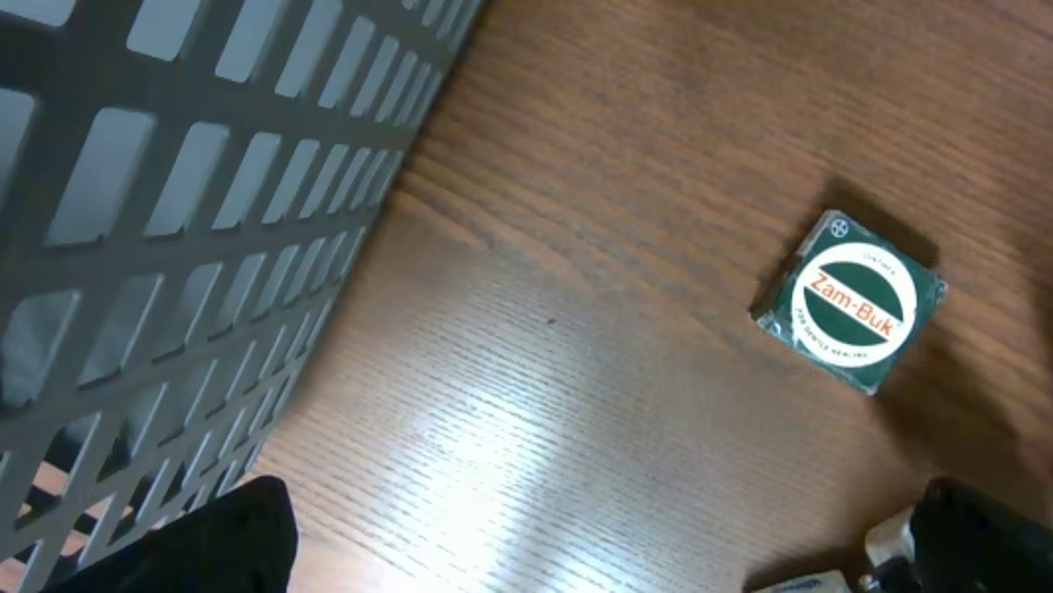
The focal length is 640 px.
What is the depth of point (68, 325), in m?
0.127
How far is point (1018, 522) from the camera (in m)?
0.076
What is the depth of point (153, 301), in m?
0.153
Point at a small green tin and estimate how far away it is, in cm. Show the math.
Pixel: (850, 305)
Edge pixels: (791, 263), (909, 342)
Span in pixels = √((909 − 791)² + (342 − 263)²) = 142 px
Actual span ≈ 6.4 cm
Distance = focal length × actual span ÷ span in pixels = 640 × 6.4 ÷ 142 = 28.8 cm
